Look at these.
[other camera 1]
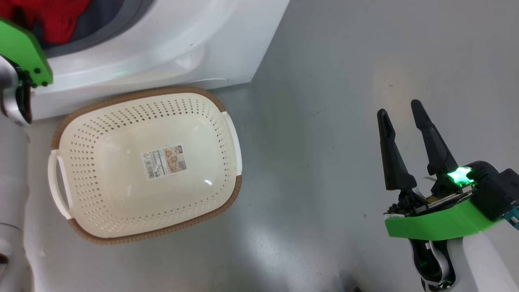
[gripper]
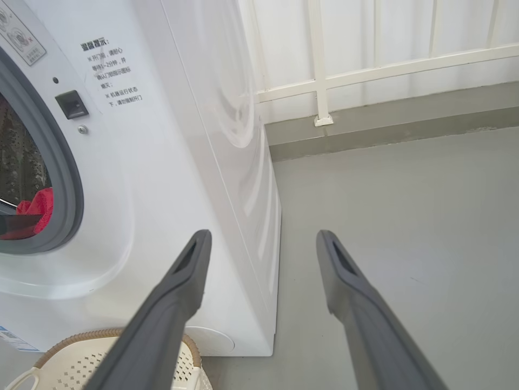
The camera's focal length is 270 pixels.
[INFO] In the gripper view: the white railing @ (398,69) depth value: 103 cm.
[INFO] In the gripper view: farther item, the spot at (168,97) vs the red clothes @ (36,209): The red clothes @ (36,209).
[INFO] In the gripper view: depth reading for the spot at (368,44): 104 cm.
